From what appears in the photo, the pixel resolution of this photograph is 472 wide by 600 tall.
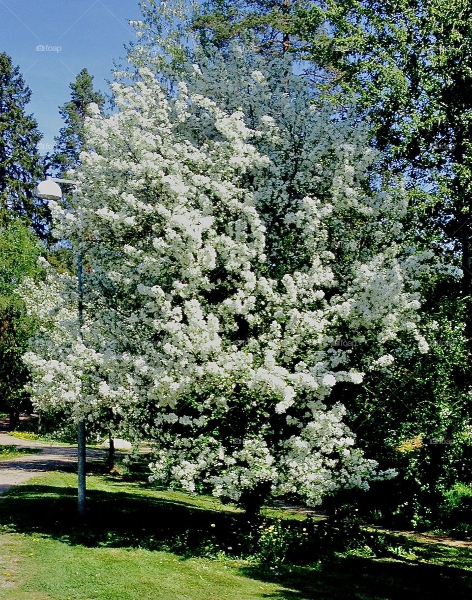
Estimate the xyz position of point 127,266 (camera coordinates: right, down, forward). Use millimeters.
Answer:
(-2063, -643, 11266)

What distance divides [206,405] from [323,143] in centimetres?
560

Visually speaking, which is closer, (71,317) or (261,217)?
(261,217)

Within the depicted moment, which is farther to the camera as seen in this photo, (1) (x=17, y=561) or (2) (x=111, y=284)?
(2) (x=111, y=284)

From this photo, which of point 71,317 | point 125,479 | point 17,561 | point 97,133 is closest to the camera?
point 17,561

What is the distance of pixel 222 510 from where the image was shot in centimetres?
1661

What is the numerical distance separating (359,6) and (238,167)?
624 centimetres

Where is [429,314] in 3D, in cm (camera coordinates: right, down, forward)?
(394, 30, 1212)

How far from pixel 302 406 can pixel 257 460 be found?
1220 millimetres

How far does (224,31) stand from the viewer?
66.9 ft

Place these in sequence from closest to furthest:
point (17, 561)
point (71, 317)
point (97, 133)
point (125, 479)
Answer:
1. point (17, 561)
2. point (97, 133)
3. point (71, 317)
4. point (125, 479)

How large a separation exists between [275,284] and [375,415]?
351cm

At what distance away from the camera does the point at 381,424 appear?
472 inches

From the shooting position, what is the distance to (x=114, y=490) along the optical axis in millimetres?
19312

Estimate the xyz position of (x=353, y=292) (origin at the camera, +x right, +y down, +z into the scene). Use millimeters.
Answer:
(2101, -132, 10609)

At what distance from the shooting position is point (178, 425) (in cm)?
1091

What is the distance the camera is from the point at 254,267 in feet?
37.4

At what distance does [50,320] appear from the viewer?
20797 mm

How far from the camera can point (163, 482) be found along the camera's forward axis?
1106cm

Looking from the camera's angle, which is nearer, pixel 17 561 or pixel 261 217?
pixel 17 561

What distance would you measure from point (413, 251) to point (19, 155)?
45.1 meters

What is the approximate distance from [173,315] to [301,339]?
2256 millimetres

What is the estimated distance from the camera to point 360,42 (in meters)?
14.0
